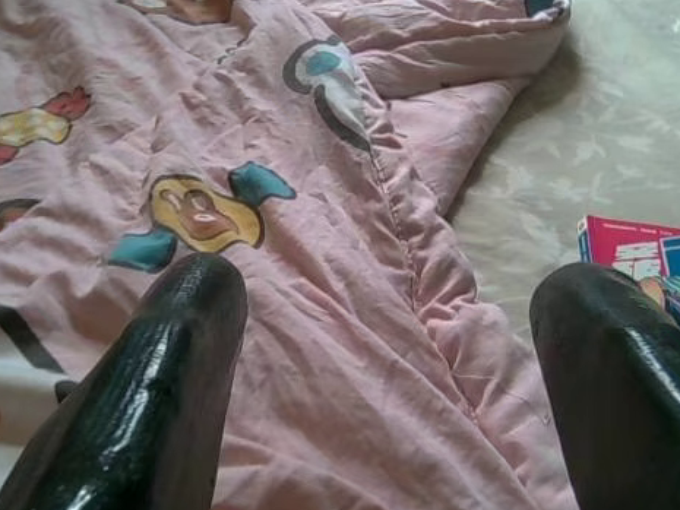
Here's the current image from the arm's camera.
From where the picture was taken, pixel [506, 330] is about 29.4 cm away.
The distance separating pixel [369, 177] and pixel [27, 63] is roughly 34.3 cm.
Pixel [625, 196] sits 42.6 cm from the camera.
In this photo, of pixel [391, 383] and pixel [369, 177], the more distant one is pixel [369, 177].
Going straight from pixel [391, 383] to pixel [625, 196] covers 26.6 cm.
A string stretched from pixel [103, 313] to pixel [250, 236] would measure 8.8 cm.
